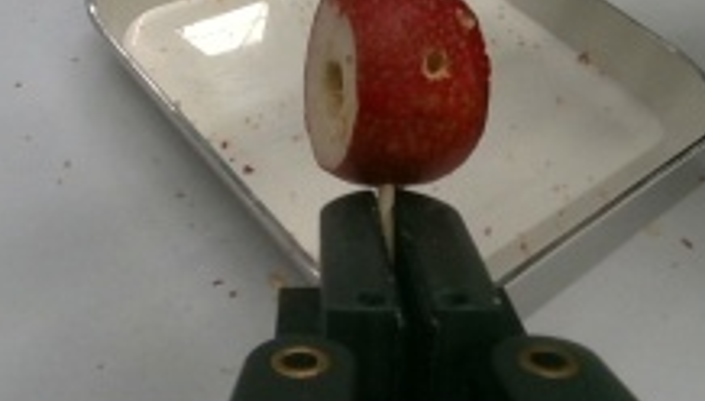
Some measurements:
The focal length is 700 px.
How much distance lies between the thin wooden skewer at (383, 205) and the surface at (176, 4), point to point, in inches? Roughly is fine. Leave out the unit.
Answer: 6
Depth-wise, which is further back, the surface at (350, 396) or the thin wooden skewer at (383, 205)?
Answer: thin wooden skewer at (383, 205)
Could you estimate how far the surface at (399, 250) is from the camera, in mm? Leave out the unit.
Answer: 93
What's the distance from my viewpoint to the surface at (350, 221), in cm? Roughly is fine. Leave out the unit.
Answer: 10
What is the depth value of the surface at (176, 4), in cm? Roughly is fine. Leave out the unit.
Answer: 23
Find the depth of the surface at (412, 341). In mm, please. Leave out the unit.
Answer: 82
